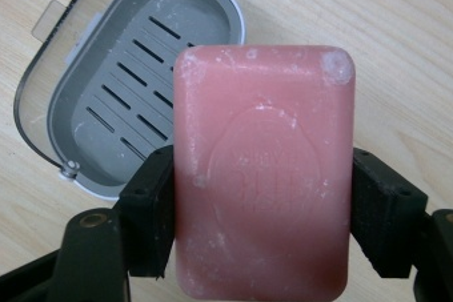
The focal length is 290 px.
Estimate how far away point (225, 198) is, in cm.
8.1
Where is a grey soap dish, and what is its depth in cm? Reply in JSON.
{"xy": [93, 97], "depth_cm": 17.3}
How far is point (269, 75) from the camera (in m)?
0.077
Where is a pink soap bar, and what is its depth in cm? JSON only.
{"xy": [264, 96], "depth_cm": 7.8}
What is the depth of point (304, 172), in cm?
8.0
